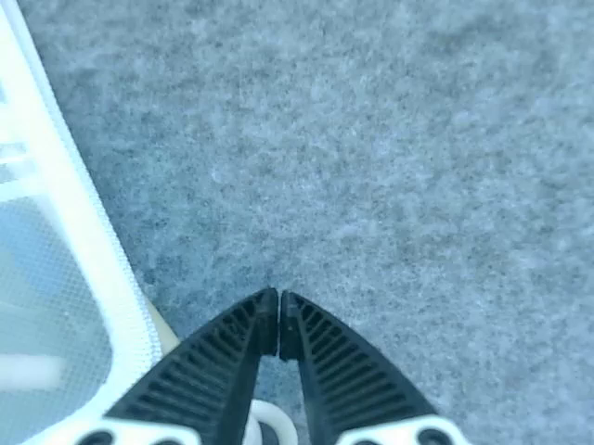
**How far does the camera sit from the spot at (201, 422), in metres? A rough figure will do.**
0.08m

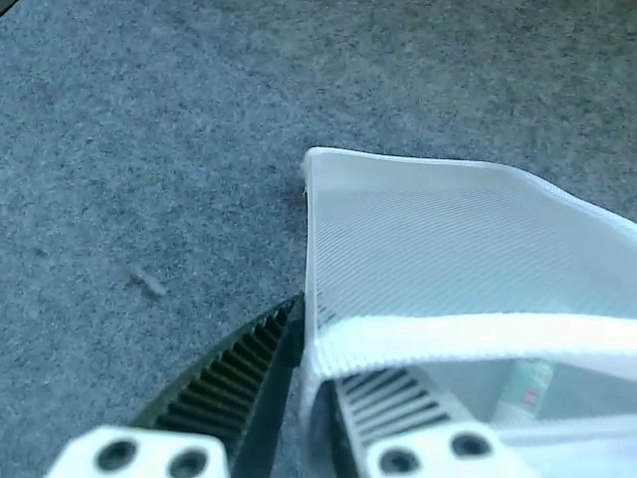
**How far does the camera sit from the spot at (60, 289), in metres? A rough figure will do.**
0.28m

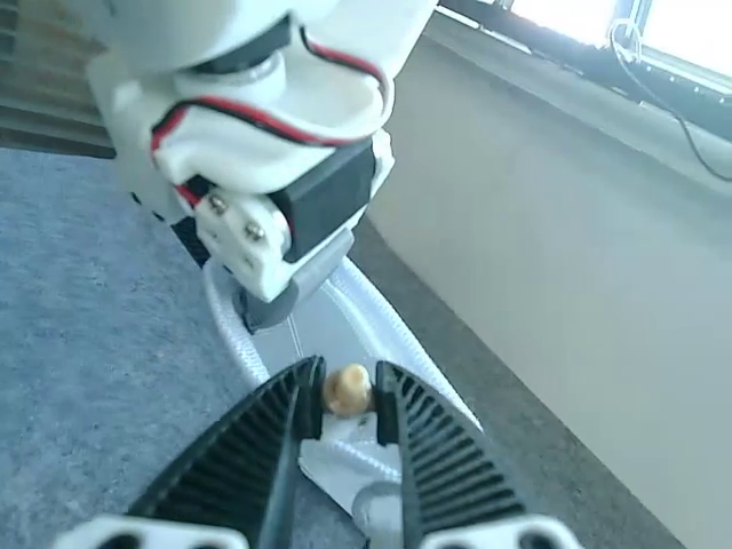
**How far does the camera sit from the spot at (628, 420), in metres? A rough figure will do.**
0.46m

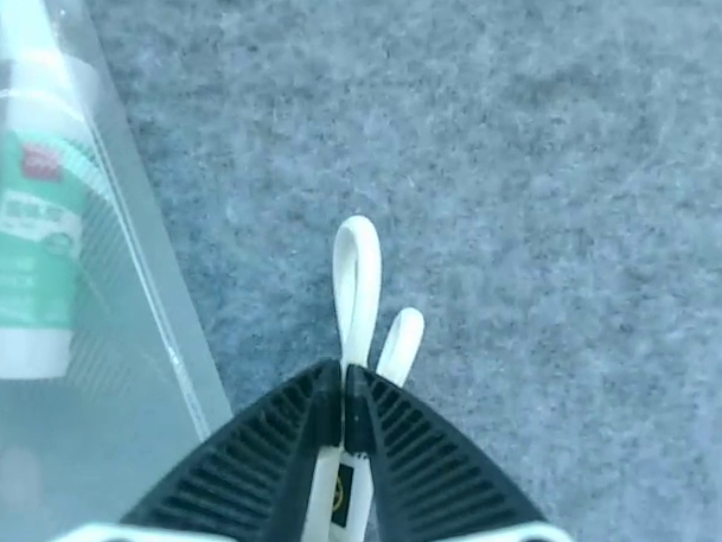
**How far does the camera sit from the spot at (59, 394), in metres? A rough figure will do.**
0.14m

